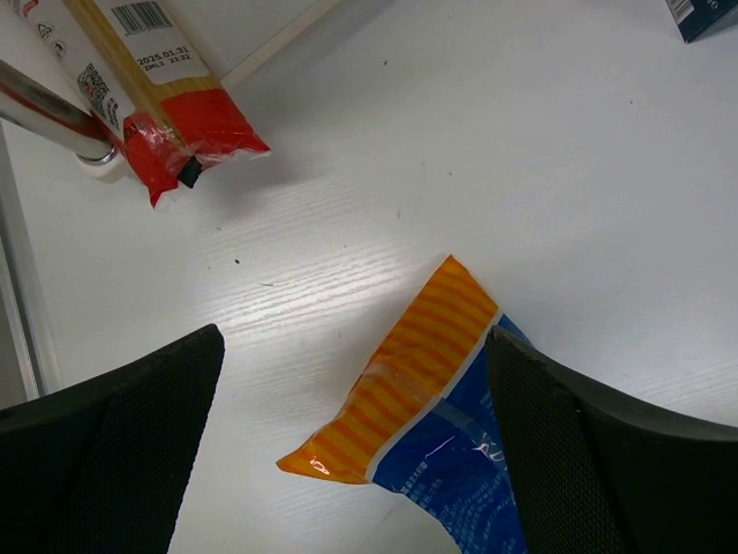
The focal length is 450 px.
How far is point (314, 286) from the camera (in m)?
0.35
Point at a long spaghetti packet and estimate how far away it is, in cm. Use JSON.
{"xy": [165, 110], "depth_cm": 25.4}
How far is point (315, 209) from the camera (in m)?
0.35
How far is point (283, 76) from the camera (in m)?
0.35
